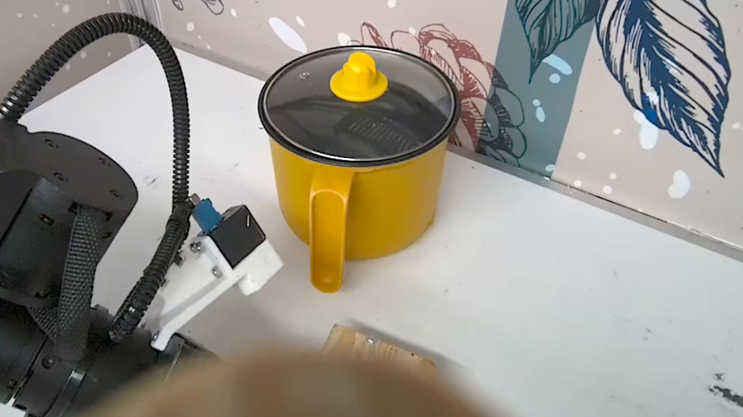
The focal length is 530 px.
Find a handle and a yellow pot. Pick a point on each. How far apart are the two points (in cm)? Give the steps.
Handle: at (332, 179), depth ≈ 39.8 cm
Yellow pot: at (358, 107), depth ≈ 43.7 cm
Offset in the image plane ≈ 5.9 cm
Depth offset = 43.7 - 39.8 = 3.9 cm
Straight-line distance = sqrt(offset in the image plane^2 + depth offset^2) = sqrt(5.9^2 + 3.9^2) = 7.1 cm
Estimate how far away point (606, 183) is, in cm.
56.3
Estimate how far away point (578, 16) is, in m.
0.501
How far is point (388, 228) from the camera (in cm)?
45.9
